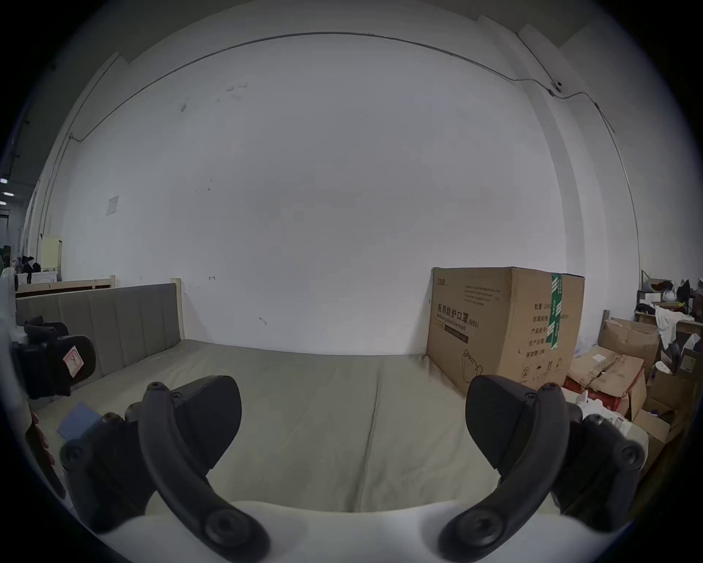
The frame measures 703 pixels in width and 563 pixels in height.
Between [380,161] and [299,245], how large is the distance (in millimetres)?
653

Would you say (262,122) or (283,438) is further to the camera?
(262,122)

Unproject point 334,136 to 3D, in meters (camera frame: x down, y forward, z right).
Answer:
(-0.850, 1.022, -0.097)

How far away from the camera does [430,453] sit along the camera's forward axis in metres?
0.383

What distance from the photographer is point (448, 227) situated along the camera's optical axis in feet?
3.546

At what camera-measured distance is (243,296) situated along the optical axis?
1053mm

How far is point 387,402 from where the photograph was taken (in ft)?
2.095

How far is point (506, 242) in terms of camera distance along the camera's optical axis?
1083mm

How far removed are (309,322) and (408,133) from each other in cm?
126.1

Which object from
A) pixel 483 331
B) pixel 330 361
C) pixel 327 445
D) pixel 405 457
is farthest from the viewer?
pixel 330 361

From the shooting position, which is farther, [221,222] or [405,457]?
[221,222]

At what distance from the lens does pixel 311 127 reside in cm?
101.1

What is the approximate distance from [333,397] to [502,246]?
1.272 m

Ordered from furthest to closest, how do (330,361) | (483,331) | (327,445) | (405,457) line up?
(330,361) → (483,331) → (327,445) → (405,457)

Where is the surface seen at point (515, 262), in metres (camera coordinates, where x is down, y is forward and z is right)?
(-0.129, 1.087, 1.080)

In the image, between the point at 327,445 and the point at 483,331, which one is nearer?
the point at 327,445

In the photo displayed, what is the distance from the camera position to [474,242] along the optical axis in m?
1.087

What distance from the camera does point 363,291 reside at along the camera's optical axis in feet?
3.568

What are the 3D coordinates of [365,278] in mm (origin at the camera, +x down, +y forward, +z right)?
(-20, 1085, 76)

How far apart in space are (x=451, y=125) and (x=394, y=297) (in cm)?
121.0

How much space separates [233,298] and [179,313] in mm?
419

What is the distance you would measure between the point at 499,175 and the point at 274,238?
1487mm

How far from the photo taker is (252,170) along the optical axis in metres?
1.012
